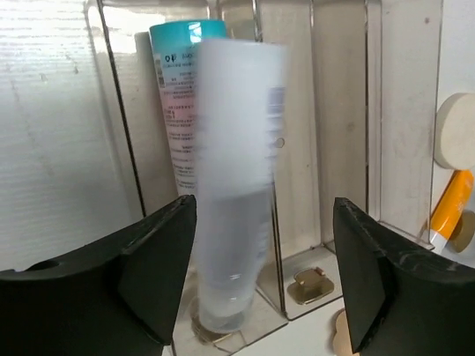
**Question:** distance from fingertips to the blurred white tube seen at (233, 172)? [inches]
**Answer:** roughly 1.6 in

